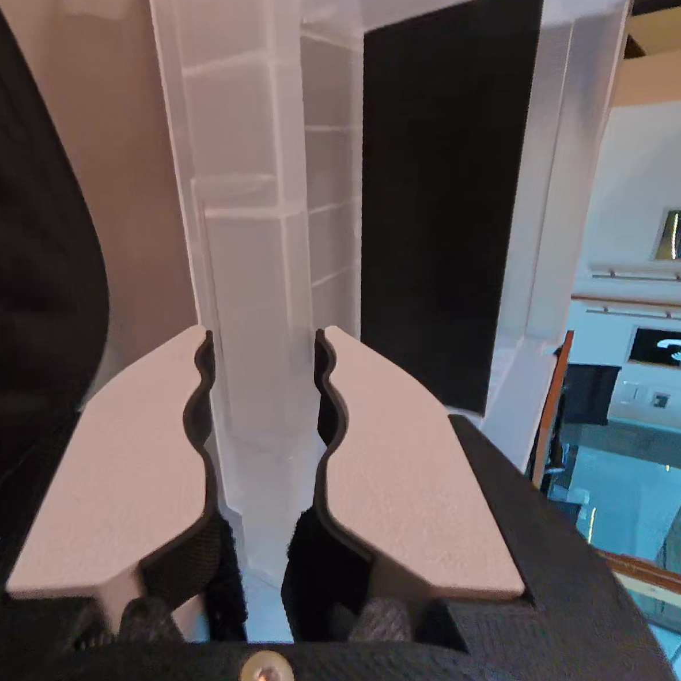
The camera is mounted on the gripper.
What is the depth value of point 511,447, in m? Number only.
0.30

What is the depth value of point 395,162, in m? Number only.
0.23

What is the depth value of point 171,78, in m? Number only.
0.12

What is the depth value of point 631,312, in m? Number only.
4.82

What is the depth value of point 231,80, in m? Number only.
0.11

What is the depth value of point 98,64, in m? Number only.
0.11

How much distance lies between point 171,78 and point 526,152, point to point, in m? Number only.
0.25

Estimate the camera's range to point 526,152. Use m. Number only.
0.32

